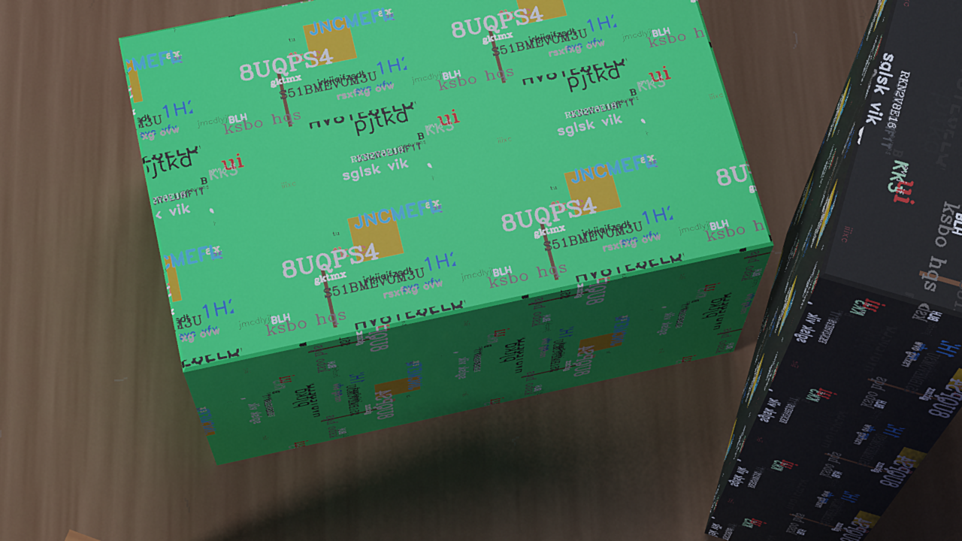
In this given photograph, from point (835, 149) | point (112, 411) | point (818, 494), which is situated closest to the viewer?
point (835, 149)

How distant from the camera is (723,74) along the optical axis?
63.9 centimetres

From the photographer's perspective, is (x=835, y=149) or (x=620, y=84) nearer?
(x=835, y=149)

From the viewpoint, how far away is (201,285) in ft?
1.713

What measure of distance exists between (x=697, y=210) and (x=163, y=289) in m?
0.169

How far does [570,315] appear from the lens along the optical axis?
0.542m

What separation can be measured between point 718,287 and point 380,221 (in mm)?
92

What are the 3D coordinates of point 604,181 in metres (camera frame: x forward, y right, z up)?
(0.534, 0.032, 0.023)

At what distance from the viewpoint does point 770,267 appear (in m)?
0.615

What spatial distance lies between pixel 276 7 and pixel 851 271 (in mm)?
207

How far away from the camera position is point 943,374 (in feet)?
1.405

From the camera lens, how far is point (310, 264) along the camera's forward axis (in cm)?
52.5

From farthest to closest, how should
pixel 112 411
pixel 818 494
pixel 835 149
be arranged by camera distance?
pixel 112 411, pixel 818 494, pixel 835 149

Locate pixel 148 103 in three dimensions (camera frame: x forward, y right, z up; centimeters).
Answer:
(54.1, -8.6, 4.3)

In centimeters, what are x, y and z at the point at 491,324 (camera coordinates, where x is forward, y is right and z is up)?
(53.5, 0.3, -1.4)

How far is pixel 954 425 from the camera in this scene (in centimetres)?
59.8

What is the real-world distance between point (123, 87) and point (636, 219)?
0.186 meters

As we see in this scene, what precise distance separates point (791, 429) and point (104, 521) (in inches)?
8.10

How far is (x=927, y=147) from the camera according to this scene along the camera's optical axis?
41.3 cm

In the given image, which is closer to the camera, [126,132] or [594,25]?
[594,25]

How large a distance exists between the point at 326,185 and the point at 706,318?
0.373 ft

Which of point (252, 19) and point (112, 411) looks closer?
point (252, 19)

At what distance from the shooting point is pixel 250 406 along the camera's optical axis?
55.0cm
